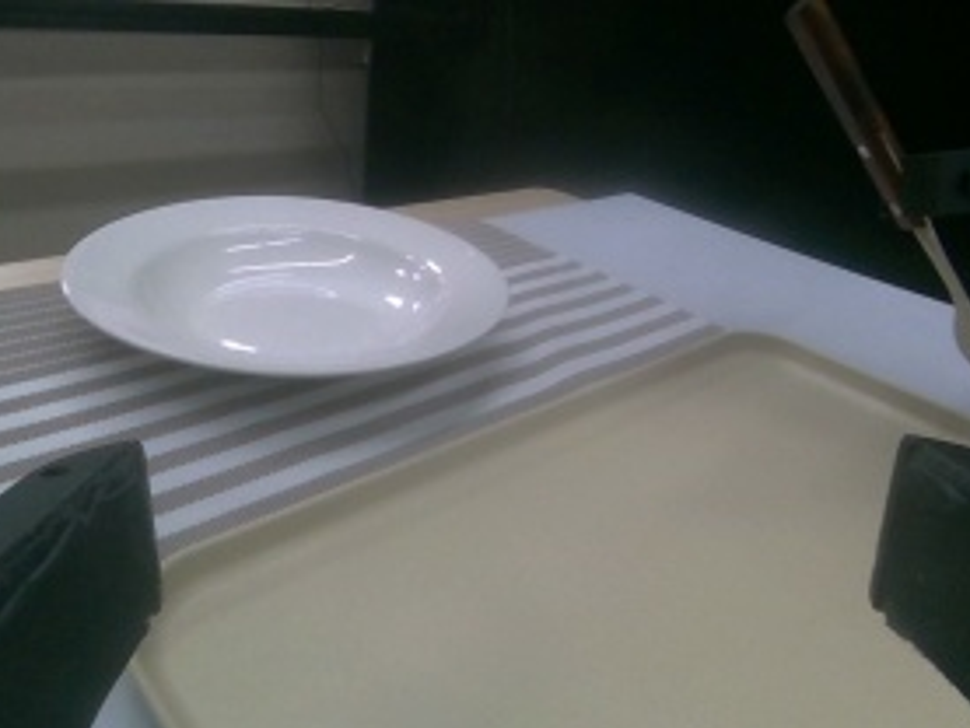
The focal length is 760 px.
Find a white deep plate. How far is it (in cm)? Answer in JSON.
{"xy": [281, 288], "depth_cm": 42.1}
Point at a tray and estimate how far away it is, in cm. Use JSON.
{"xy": [548, 638], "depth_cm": 23.7}
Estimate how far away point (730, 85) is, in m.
0.91
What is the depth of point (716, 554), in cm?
27.9
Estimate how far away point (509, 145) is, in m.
1.34
